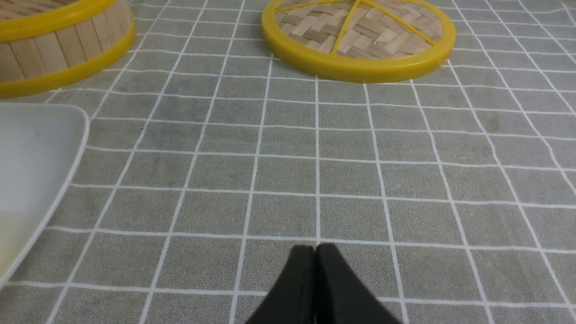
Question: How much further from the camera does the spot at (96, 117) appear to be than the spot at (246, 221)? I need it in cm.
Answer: 7.2 cm.

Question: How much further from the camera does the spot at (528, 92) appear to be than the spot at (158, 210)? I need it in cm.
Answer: 9.9 cm.

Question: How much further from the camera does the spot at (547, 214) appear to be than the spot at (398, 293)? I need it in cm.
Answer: 4.0 cm.

